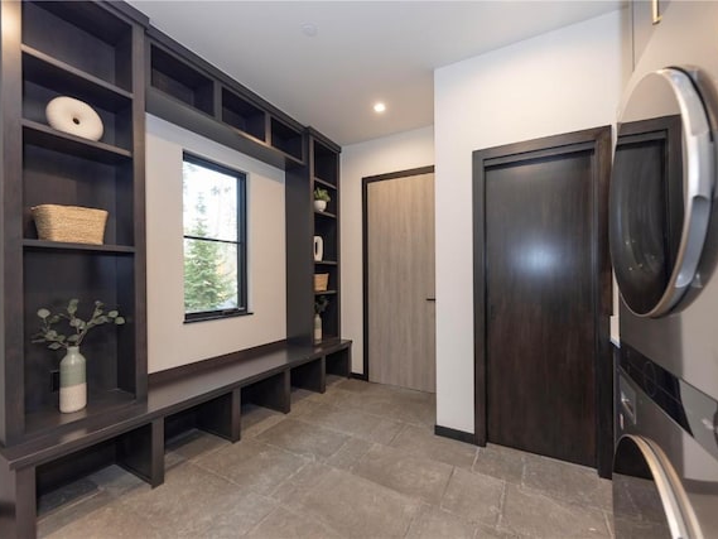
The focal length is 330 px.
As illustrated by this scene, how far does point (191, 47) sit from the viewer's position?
2.08 metres

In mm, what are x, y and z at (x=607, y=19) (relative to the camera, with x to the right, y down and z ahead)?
(1389, -1395, 1821)

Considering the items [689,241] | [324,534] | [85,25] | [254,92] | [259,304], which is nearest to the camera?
[689,241]

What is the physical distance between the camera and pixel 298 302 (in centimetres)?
333

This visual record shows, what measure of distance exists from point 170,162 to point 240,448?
2.03 metres

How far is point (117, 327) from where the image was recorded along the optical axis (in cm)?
196

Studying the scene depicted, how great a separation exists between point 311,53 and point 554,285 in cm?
215

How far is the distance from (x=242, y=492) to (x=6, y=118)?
2022mm

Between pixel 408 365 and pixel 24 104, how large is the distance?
129 inches

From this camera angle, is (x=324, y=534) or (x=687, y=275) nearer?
(x=687, y=275)

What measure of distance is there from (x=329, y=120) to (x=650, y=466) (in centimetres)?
313

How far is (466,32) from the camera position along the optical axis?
6.42ft

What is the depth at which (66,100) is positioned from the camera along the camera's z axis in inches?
64.6

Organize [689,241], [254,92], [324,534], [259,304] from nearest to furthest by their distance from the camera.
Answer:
[689,241] < [324,534] < [254,92] < [259,304]

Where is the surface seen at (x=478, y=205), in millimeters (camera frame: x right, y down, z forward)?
(798, -427, 2170)

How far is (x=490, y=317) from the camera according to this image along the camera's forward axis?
2191 mm

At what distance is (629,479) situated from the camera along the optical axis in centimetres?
87

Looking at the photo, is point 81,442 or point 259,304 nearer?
point 81,442

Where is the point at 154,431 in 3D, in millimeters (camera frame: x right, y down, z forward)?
(-1082, 856, 1736)

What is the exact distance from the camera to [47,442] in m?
1.40

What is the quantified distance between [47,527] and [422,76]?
330 centimetres

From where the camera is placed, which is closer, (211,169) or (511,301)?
(511,301)

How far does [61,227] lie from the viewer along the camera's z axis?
1573 millimetres
